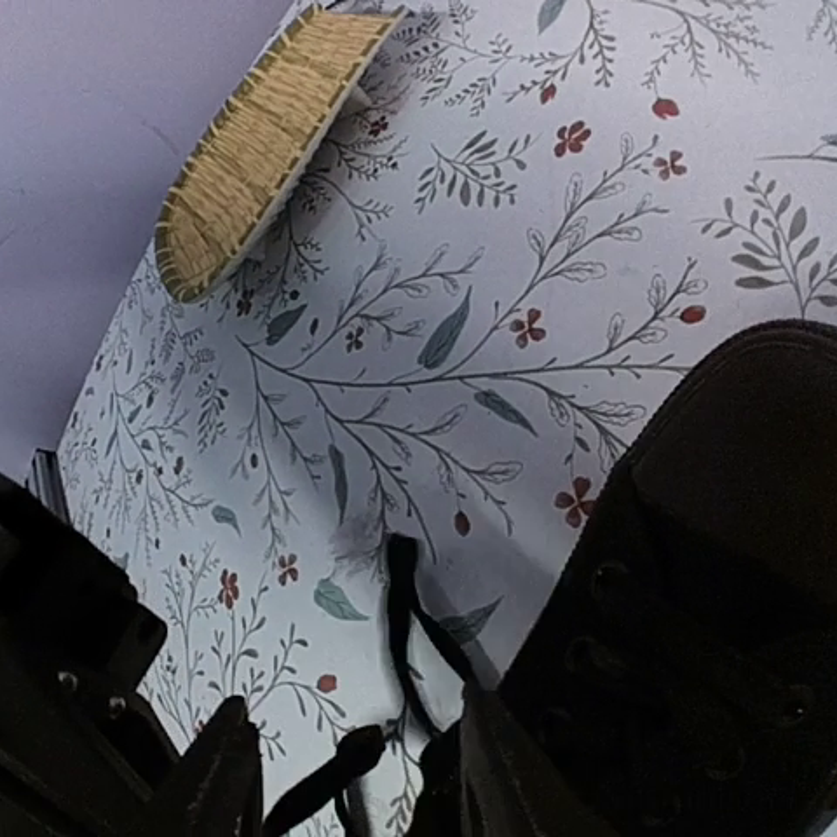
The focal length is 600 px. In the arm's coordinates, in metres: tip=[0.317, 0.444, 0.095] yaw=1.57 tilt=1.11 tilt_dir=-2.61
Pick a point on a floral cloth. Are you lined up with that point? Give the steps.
Floral cloth: pixel (576, 190)
Going straight down, the gripper lands at: (575, 687)
Error right in the image ≈ 0.033 m
Error up in the image ≈ 0.161 m
Image right, in the arm's axes = (cos(yaw), sin(yaw)) = (cos(1.57), sin(1.57)) = (0.001, 1.000)
Image up, in the arm's axes = (-sin(yaw), cos(yaw)) = (-1.000, 0.001)
Move = error right × image right + error up × image up = 0.033 × (0.001, 1.000) + 0.161 × (-1.000, 0.001) = (-0.161, 0.033) m
Goal = tip + move = (0.317, 0.444) + (-0.161, 0.033) = (0.156, 0.477) m
Length of the move = √((-0.161)² + 0.033²) = 0.164 m
Lined up (within 0.02 m)? 0.164 ≥ 0.02, so no
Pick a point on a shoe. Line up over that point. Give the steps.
Shoe: pixel (703, 684)
Going straight down, the gripper lands at: (575, 687)
Error right in the image ≈ 0.049 m
Error up in the image ≈ 0.000 m
Image right, in the arm's axes = (cos(yaw), sin(yaw)) = (cos(1.57), sin(1.57)) = (0.001, 1.000)
Image up, in the arm's axes = (-sin(yaw), cos(yaw)) = (-1.000, 0.001)
Move = error right × image right + error up × image up = 0.049 × (0.001, 1.000) + 0.000 × (-1.000, 0.001) = (0.000, 0.049) m
Goal = tip + move = (0.317, 0.444) + (0.000, 0.049) = (0.317, 0.493) m
Length of the move = √(0.000² + 0.049²) = 0.049 m
Lined up to begin with (within 0.02 m)? 0.049 ≥ 0.02, so no
